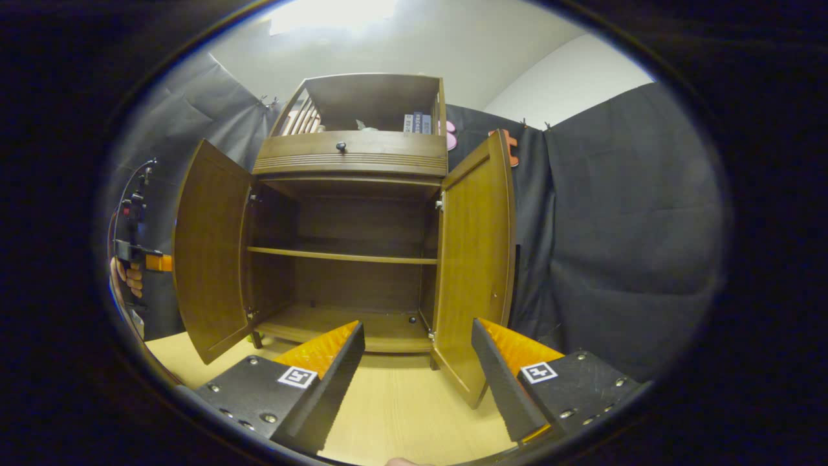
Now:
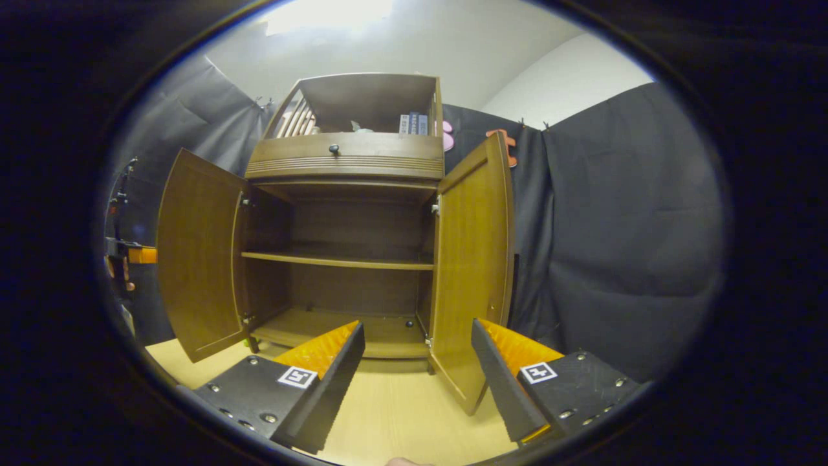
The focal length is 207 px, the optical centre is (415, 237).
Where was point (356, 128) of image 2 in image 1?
[361, 127]
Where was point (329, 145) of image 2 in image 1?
[336, 143]
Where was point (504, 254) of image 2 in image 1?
[506, 250]
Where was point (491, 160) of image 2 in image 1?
[492, 157]
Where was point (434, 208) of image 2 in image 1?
[438, 204]
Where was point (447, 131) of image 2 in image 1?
[451, 130]
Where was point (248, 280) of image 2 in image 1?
[253, 275]
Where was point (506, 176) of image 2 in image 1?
[507, 174]
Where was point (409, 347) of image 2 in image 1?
[412, 342]
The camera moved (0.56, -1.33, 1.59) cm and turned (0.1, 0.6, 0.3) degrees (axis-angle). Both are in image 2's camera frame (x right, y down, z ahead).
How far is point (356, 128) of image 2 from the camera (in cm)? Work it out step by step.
Same point in image 1: (361, 127)
Lens distortion: too large to triangulate
Depth by eye ≈ 70.2 cm
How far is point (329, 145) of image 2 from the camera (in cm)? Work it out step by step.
Same point in image 1: (336, 143)
Lens distortion: too large to triangulate
Depth by eye ≈ 47.6 cm
